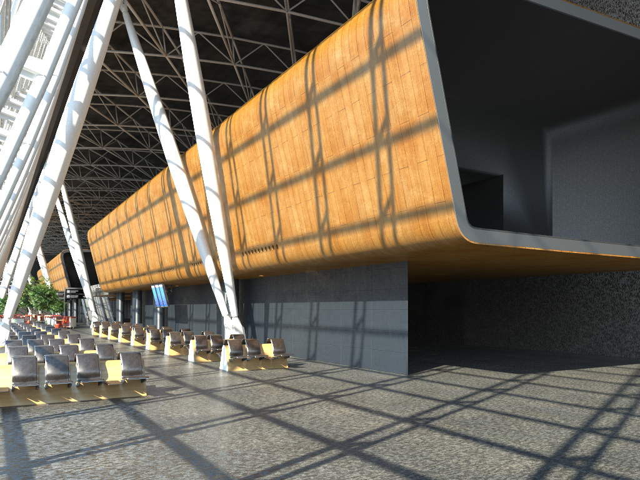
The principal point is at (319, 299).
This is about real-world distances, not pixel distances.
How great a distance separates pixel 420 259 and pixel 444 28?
547 cm

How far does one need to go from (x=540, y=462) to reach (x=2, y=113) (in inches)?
417

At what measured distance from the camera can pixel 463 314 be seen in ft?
89.4

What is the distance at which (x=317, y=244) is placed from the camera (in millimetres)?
15025

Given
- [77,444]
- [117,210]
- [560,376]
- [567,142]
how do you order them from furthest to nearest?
[117,210] → [567,142] → [560,376] → [77,444]

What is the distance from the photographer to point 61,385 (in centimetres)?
1042

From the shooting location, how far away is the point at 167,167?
2469cm

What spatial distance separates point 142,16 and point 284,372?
23.4 m

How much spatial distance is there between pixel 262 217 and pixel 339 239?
4215 millimetres

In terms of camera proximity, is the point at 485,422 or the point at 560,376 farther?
the point at 560,376

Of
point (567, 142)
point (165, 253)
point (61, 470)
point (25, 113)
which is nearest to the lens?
point (25, 113)

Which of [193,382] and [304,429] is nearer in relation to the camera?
[304,429]

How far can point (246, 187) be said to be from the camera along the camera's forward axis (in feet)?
58.6

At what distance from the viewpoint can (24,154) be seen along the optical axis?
7.86 metres

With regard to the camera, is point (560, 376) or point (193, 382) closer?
point (193, 382)

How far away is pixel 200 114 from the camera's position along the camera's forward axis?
18190 mm

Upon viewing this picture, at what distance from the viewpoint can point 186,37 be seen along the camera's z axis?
17541 millimetres

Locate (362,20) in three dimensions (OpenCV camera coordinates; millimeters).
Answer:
(885, -5850, 11558)

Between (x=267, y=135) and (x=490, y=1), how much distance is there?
22.4 feet

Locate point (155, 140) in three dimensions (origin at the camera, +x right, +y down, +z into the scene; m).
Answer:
(-15.73, -15.23, 52.63)

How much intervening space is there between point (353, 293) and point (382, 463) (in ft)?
35.2

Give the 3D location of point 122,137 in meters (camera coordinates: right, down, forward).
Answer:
(-18.20, -15.01, 50.86)

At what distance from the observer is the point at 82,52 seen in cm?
2721
